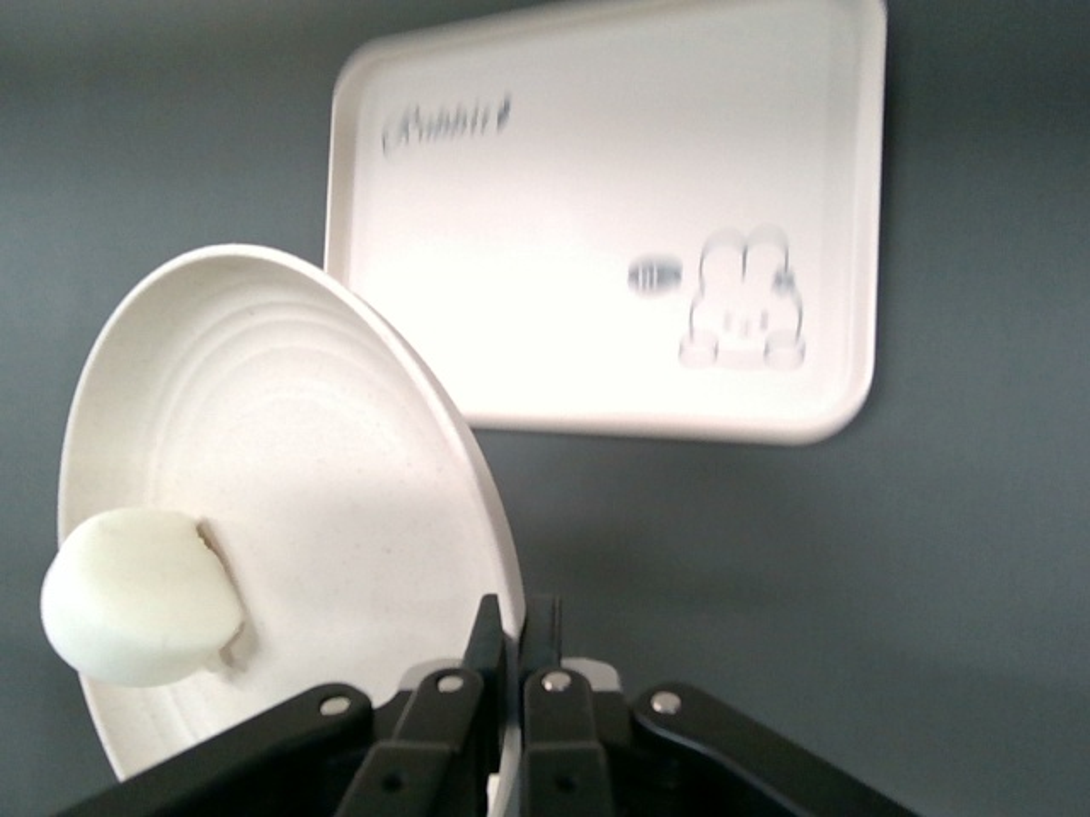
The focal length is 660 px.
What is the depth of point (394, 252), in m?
0.39
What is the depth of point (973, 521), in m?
0.28
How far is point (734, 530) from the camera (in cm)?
31.9
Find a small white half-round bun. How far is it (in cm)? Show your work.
Position in the image: (142, 605)
Endpoints: (93, 516), (175, 680)
Apparent size = sqrt((175 - 93)^2 + (680 - 516)^2) = 183 px
Real size: about 5.9 cm
Distance = focal length * real size / apparent size = 660 * 5.9 / 183 = 21.3 cm
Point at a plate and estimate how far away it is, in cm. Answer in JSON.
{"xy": [251, 400], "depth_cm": 20.3}
